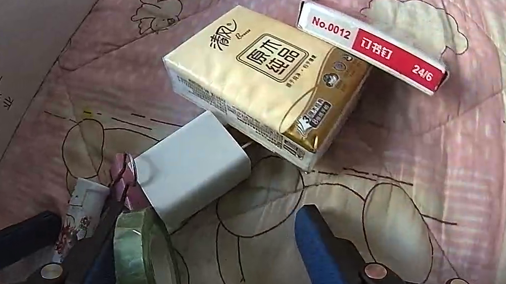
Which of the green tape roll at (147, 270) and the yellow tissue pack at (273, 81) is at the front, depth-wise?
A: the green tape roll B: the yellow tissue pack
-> A
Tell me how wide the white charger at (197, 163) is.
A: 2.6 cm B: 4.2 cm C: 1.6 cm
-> B
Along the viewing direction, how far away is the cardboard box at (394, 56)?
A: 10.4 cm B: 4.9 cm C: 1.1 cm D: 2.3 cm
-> A
